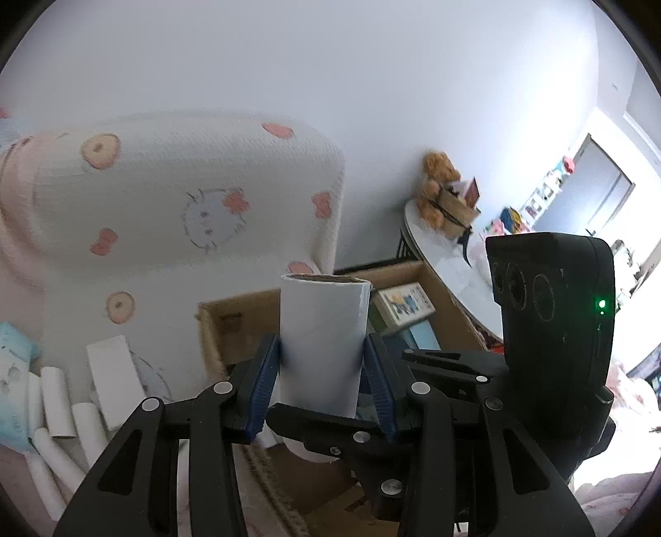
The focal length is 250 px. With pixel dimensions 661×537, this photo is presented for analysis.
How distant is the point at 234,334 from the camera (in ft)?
0.76

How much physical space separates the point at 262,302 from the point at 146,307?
0.897ft

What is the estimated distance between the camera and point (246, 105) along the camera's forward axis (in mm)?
363

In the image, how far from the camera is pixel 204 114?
1.047 feet

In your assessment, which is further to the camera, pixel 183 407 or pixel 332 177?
pixel 332 177

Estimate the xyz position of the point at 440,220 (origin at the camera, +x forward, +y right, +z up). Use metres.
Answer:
(0.781, 0.379, 0.193)

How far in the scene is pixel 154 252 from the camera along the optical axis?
0.36 metres

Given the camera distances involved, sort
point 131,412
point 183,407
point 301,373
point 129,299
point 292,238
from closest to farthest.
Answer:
point 183,407, point 301,373, point 131,412, point 129,299, point 292,238

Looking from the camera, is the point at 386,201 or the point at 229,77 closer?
the point at 229,77

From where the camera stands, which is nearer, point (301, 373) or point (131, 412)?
point (301, 373)

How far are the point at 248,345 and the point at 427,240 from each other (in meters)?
0.66

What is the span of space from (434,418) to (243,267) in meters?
0.47

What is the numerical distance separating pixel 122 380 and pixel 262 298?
0.27m

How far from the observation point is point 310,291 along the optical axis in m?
0.10

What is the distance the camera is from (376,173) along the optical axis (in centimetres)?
72.0

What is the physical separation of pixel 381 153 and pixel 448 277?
16.51 inches

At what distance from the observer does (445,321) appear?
1.169ft

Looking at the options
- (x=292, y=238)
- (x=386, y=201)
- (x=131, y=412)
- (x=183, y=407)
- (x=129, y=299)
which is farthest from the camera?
(x=386, y=201)

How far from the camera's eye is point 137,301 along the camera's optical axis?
0.35 metres

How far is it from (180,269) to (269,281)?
0.18 m

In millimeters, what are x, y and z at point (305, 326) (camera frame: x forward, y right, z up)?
(106, -9, -21)

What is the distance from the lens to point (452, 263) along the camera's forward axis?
0.75 meters

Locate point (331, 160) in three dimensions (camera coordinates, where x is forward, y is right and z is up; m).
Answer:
(0.430, 0.007, 0.216)
